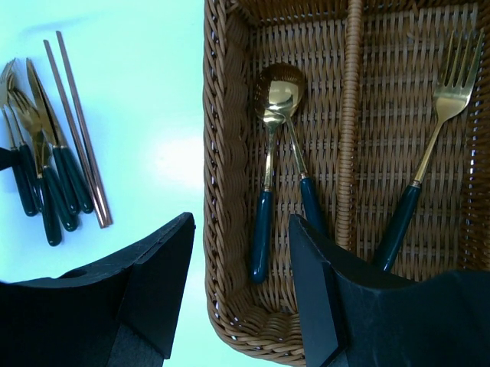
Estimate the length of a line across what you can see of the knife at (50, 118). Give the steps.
True size ~ 18.2 cm
Edge pixels: (32, 63), (80, 205)
Size in the image = sqrt((80 - 32)**2 + (205 - 63)**2) = 150 px
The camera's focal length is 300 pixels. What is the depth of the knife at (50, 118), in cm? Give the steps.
Distance = focal length * true size / size in the image = 300 * 18.2 / 150 = 36.4 cm
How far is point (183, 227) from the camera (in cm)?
12.7
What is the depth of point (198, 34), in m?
0.29
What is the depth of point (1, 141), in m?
0.38
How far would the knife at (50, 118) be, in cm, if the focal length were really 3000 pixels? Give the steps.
Distance = focal length * true size / size in the image = 3000 * 18.2 / 150 = 364.0 cm
